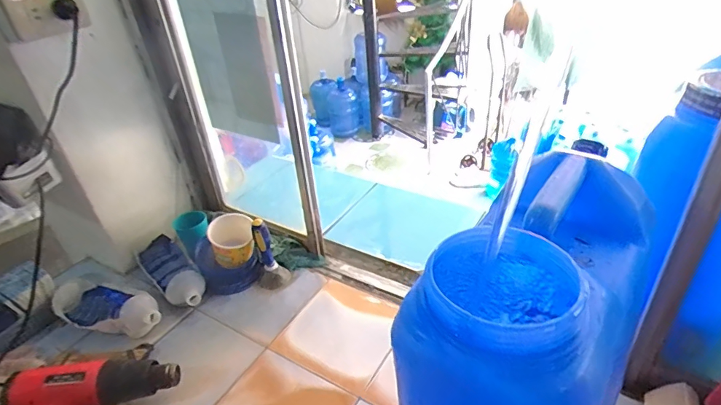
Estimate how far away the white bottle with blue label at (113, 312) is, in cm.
88.0
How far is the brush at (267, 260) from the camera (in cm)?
91.6
